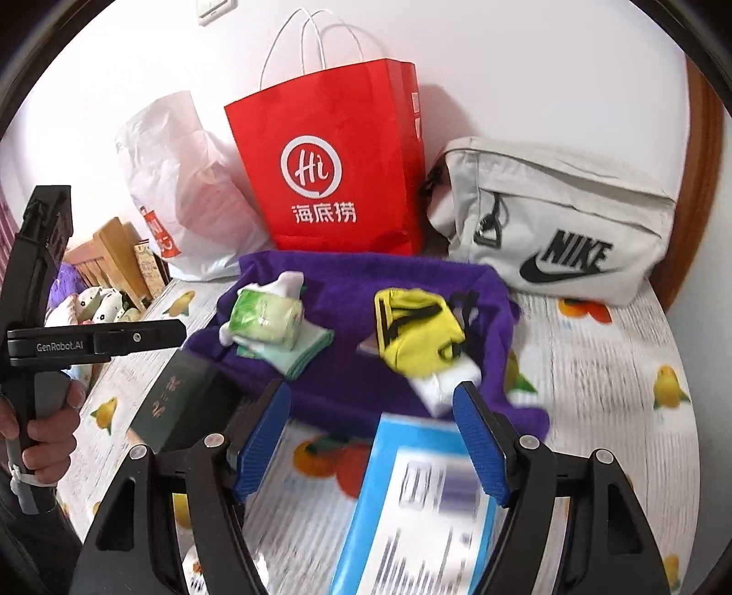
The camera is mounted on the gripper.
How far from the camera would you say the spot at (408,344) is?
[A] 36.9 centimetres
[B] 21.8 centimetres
[B]
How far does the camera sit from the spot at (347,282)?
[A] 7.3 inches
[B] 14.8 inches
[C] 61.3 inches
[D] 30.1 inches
[B]
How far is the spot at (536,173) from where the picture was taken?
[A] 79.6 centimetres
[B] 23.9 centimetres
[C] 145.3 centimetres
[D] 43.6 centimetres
[B]
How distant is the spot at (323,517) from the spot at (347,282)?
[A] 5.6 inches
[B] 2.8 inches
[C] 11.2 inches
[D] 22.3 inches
[C]
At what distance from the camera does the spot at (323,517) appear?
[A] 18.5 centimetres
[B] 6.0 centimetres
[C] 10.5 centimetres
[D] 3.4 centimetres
[A]
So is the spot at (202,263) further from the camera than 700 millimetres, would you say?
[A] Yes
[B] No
[B]
